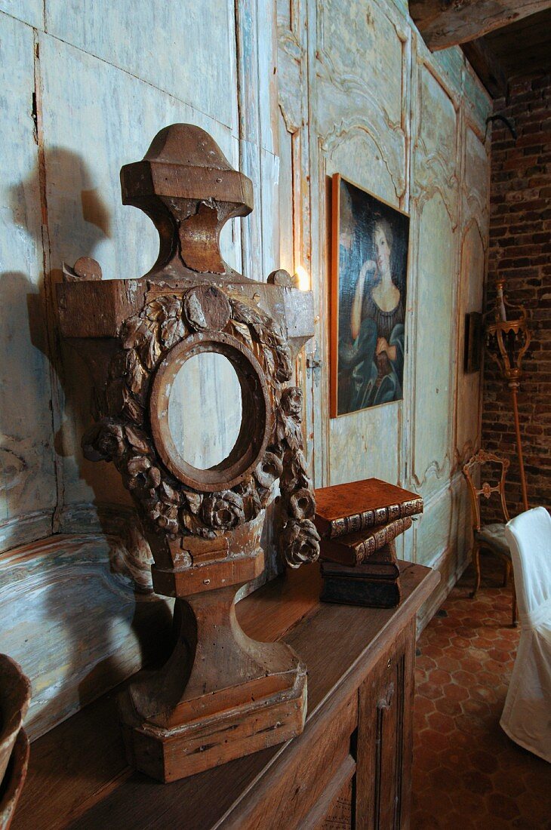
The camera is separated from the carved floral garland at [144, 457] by 30.1 inches.
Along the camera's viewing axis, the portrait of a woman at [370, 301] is 80.0 inches out.
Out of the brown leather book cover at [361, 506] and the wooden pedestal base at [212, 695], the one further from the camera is the brown leather book cover.
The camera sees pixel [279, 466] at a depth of 33.3 inches.
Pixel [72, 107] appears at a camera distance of 35.5 inches.
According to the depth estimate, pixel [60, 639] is 35.4 inches from the camera.
